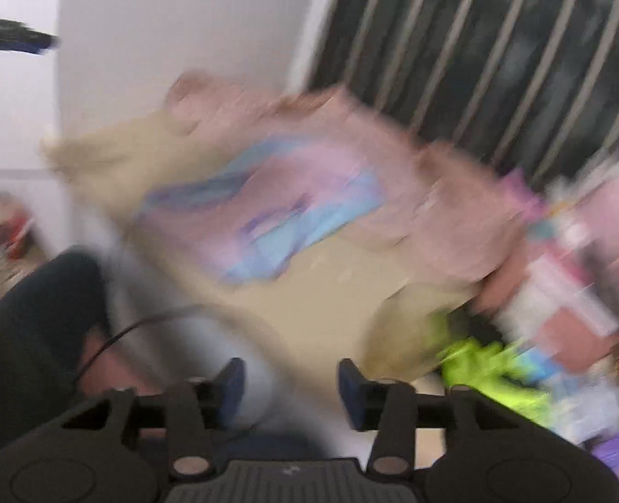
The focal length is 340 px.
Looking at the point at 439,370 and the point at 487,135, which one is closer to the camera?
the point at 439,370

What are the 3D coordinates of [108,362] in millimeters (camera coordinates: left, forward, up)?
(324, 457, -173)

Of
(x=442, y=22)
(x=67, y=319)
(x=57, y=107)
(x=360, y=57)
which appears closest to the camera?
(x=67, y=319)

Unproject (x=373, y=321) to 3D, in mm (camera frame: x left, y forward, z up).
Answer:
(-88, 450, -94)

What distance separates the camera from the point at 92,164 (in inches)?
22.56

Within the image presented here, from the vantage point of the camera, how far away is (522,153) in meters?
0.828

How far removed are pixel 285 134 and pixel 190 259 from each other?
1.652ft

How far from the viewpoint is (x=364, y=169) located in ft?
2.592

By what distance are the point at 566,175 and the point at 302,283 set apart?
85.1 centimetres

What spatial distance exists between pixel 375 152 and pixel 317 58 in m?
0.449

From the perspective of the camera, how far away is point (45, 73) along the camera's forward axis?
495mm

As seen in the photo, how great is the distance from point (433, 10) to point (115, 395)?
1.147 metres

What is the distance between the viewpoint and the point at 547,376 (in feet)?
1.210

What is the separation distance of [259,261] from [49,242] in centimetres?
106.1

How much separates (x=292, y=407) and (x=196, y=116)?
744 mm

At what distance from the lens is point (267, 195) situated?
1.978ft

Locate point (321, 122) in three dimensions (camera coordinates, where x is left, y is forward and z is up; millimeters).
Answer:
(-39, 973, 389)

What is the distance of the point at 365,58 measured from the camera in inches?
37.89

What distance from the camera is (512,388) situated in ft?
1.153

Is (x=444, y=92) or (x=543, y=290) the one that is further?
(x=444, y=92)

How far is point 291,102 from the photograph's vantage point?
0.940 metres

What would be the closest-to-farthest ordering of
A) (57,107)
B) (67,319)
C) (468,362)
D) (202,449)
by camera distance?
(202,449) < (468,362) < (67,319) < (57,107)

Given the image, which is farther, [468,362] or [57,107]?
[57,107]
